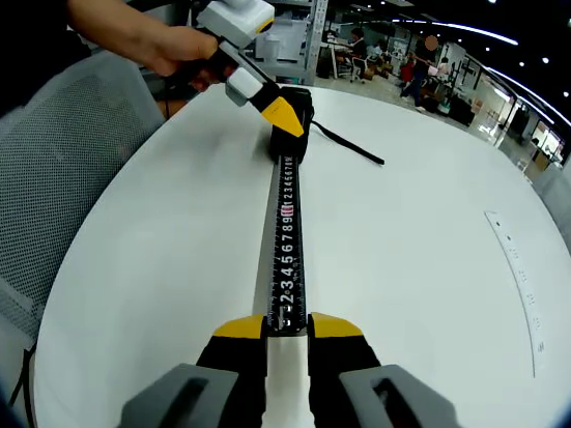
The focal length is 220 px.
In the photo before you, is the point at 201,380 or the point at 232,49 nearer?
the point at 201,380

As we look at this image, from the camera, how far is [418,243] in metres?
0.213

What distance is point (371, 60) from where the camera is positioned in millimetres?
3894

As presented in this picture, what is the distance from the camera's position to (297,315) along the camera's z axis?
0.122 m

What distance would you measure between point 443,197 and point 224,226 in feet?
1.030

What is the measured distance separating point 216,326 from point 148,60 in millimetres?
287

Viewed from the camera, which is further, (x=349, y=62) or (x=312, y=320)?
(x=349, y=62)

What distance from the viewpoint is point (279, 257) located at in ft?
0.501

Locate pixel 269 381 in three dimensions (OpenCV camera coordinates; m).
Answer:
(-0.012, 0.116, 0.119)

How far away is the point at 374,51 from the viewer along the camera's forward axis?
394.3 cm

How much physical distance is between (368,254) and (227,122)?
310 millimetres

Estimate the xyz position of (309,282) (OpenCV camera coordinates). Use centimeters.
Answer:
(2.0, 5.7, 17.6)

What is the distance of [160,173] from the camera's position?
24.9cm

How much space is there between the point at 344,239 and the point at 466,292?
0.163 meters

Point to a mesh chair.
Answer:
(50, 194)

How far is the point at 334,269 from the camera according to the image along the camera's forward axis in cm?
18.6

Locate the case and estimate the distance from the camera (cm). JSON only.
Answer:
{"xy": [289, 146], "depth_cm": 25.6}

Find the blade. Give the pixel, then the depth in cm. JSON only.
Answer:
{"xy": [287, 247], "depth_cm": 15.9}

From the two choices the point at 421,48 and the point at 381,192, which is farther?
the point at 421,48

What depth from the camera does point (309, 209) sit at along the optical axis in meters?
0.231
